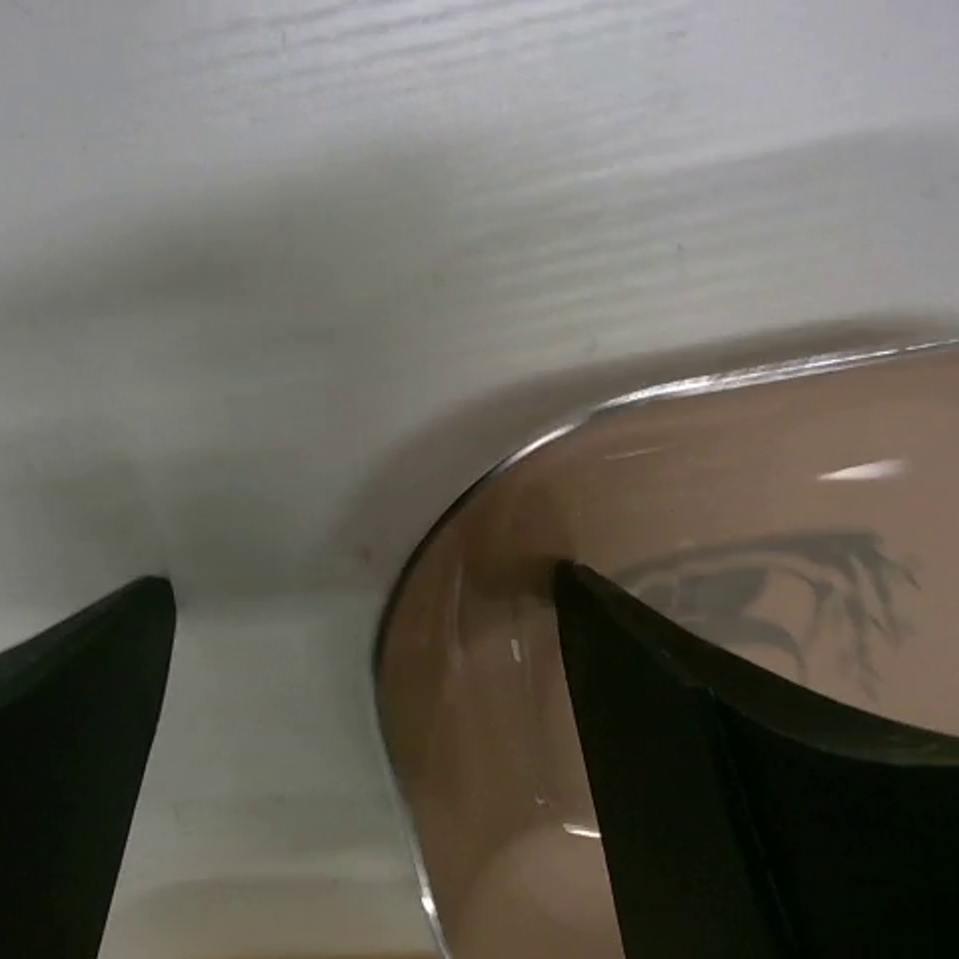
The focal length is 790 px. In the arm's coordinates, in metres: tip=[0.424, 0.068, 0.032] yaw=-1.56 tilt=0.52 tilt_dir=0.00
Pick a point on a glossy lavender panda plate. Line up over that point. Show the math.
Glossy lavender panda plate: pixel (822, 514)
Going straight down, the gripper lands at: (366, 581)
Gap right in the image ≈ 0.086 m
Gap up in the image ≈ 0.012 m
Image right, in the arm's axes = (cos(yaw), sin(yaw)) = (cos(-1.56), sin(-1.56)) = (0.011, -1.000)
Image up, in the arm's axes = (-sin(yaw), cos(yaw)) = (1.000, 0.011)
Move = gap right * image right + gap up * image up = 0.086 * (0.011, -1.000) + 0.012 * (1.000, 0.011) = (0.013, -0.086) m
New position = tip + move = (0.424, 0.068) + (0.013, -0.086) = (0.437, -0.018) m
Length of the move = sqrt(0.013^2 + (-0.086)^2) = 0.087 m
Lined up already (within 0.02 m)? 0.087 >= 0.02, so no
